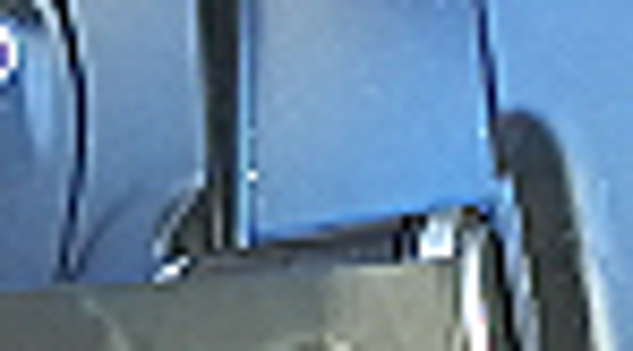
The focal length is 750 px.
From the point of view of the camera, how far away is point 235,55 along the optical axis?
555mm

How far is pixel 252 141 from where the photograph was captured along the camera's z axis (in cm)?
53.4

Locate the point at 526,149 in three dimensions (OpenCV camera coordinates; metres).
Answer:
(0.119, -0.015, 0.415)

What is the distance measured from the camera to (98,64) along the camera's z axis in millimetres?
572

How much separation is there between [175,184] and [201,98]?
61mm

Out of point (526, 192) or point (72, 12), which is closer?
point (526, 192)

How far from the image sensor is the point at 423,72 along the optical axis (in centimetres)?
49.2

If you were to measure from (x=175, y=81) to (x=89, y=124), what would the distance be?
75 millimetres

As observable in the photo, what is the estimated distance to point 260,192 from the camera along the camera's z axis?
51.8cm

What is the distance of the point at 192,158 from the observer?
52.3 cm

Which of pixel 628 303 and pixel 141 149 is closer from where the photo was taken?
pixel 628 303

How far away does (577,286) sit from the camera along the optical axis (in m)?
0.39

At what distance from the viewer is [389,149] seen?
48.7 cm

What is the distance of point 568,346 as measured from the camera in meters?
0.38

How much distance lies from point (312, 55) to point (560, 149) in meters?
0.20

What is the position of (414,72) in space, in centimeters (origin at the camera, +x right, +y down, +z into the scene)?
(6.6, -6.7, 49.4)

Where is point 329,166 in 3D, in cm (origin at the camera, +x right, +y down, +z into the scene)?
(1.0, -0.5, 50.1)

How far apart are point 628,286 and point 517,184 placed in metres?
0.08

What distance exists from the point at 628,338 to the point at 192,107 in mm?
322

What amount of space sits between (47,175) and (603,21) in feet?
1.31
